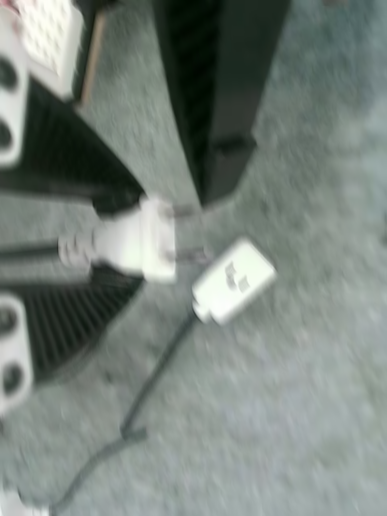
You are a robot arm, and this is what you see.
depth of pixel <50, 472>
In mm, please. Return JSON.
{"answer_mm": 321}
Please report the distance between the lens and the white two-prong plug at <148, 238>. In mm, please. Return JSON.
{"answer_mm": 107}
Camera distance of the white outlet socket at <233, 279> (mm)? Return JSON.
{"answer_mm": 227}
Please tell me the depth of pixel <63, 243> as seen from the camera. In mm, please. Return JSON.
{"answer_mm": 131}
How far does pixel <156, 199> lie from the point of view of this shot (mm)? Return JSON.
{"answer_mm": 109}
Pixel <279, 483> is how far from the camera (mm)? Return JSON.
{"answer_mm": 262}
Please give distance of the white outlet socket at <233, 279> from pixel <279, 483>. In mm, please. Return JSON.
{"answer_mm": 156}
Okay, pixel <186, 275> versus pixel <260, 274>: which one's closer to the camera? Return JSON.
{"answer": "pixel <260, 274>"}
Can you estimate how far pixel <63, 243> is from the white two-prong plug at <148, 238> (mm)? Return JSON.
{"answer_mm": 42}
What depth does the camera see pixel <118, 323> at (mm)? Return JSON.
{"answer_mm": 278}
